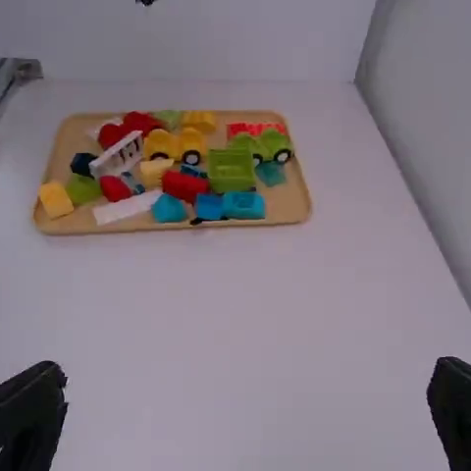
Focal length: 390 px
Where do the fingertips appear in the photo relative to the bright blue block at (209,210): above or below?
below
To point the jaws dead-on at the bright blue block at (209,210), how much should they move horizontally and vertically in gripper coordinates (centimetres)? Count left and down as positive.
5.1, 11.3
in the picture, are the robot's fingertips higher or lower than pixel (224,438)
higher
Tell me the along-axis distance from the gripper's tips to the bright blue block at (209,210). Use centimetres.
40.1
